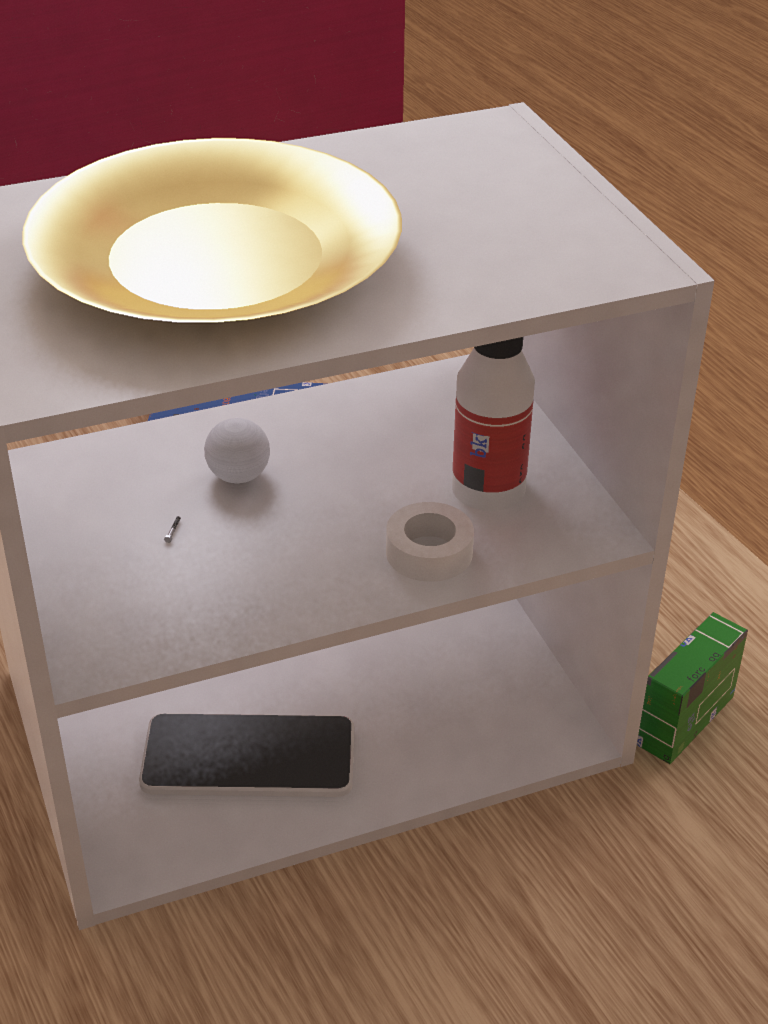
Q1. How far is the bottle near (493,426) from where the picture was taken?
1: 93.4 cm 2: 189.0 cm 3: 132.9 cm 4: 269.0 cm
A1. 1: 93.4 cm

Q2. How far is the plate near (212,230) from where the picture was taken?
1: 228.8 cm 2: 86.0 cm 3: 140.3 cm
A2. 2: 86.0 cm

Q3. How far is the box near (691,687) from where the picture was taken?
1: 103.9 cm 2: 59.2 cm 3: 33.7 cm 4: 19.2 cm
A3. 1: 103.9 cm

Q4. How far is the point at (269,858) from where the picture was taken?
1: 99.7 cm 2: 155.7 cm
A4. 1: 99.7 cm

